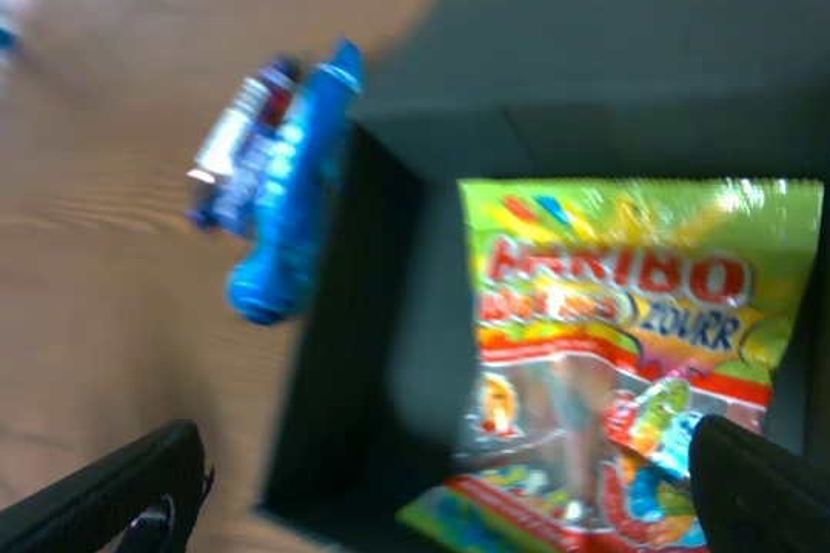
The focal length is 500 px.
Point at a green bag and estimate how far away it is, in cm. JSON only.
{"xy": [621, 370], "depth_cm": 20.8}
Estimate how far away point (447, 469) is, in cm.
25.0
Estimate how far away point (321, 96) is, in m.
0.305
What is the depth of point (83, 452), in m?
0.387
